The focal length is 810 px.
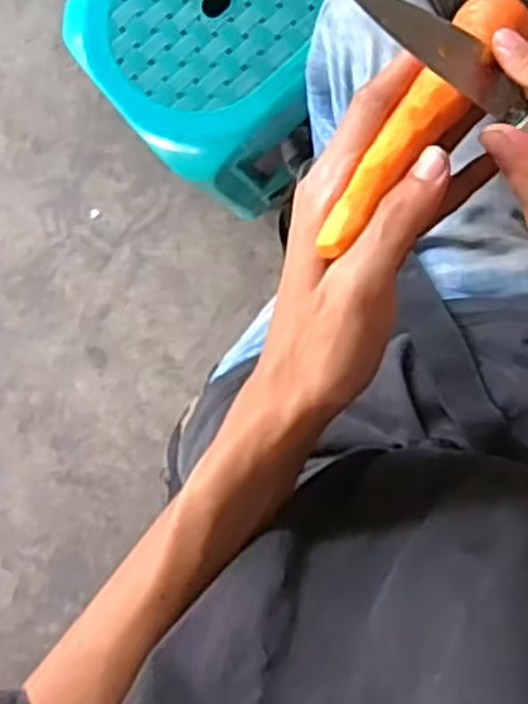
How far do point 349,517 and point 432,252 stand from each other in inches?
10.58

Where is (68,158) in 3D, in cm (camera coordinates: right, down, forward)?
(-37.1, -36.9, 149.9)

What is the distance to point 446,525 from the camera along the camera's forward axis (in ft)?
1.208

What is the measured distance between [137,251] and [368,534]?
47.70 inches

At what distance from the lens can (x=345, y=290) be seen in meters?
0.311

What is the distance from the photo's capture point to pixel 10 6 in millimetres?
1449

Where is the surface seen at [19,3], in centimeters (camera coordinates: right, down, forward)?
(-46.5, -65.7, 143.5)

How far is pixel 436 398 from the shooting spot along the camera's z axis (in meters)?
0.473

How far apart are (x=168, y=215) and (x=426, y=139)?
1222 millimetres

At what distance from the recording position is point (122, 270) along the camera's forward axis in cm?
154.2

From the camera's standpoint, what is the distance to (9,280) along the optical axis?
1.574m

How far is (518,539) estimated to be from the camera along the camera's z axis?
342 millimetres

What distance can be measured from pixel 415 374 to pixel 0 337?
1261 mm

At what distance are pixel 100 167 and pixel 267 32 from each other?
768 millimetres

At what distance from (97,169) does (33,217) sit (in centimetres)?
16.4

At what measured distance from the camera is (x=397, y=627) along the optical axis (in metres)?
0.339

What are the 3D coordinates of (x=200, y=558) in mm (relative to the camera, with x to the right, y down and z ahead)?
(-27, 85, 382)

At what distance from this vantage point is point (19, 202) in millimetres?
1548
